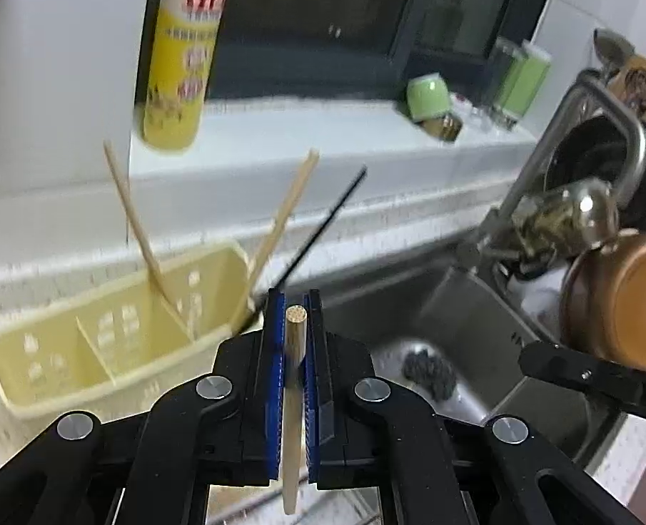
In terms of distance from the camera, does the surface at x=181, y=334 exceed the surface at x=367, y=172? (Y/N)

N

Between the surface at x=1, y=55 and the surface at x=28, y=312, which is further from where the shot was taken? Tell me briefly.

The surface at x=28, y=312, it's more distant.

Length of the straight line joining the surface at x=28, y=312 and the surface at x=1, y=55? Tell me briefly.

Around 10.3 inches, point to point.

Say the depth of the surface at x=497, y=429. Tell me briefly.

2.8 inches or so.

What distance is the surface at x=156, y=194 from the camera at? Tell me briefly.

Around 15.7 inches.

Is the surface at x=265, y=503 less than 20 inches out from the lens? (Y/N)

Y

Between the surface at x=367, y=172 and the surface at x=265, y=503, how far is it? Tell me briefly.

It's about 16.2 inches.

